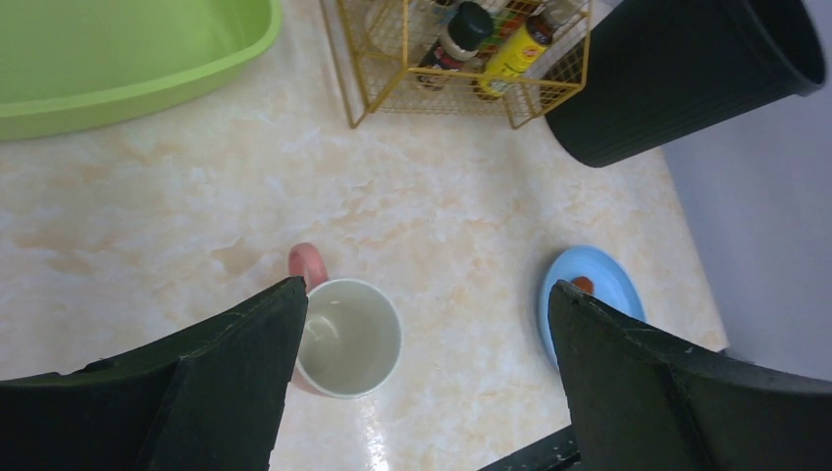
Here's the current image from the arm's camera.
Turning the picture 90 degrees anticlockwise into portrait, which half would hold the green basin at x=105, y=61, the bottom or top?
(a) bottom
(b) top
(a) bottom
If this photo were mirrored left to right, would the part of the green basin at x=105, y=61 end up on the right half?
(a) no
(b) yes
(b) yes
